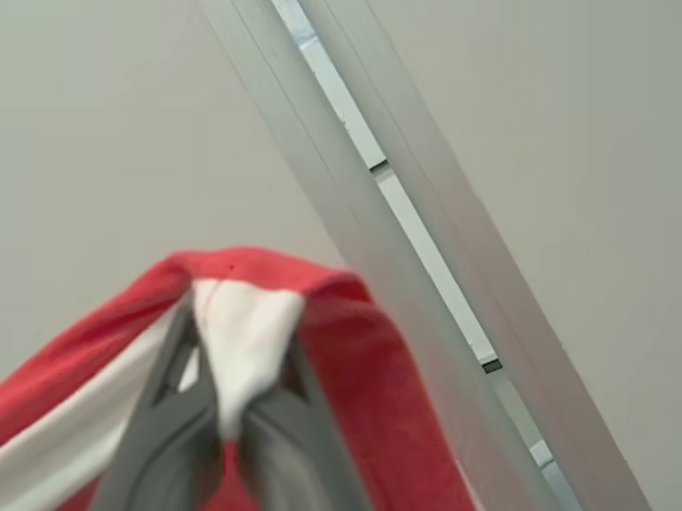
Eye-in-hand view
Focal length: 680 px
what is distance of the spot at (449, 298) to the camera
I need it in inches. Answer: about 14.9 inches
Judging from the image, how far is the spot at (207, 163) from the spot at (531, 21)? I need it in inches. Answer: about 7.2 inches
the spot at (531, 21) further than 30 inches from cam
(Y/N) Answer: N
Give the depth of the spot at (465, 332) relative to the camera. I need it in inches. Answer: about 14.9 inches
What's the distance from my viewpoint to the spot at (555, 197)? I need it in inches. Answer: about 14.4 inches
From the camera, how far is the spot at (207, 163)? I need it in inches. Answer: about 15.4 inches
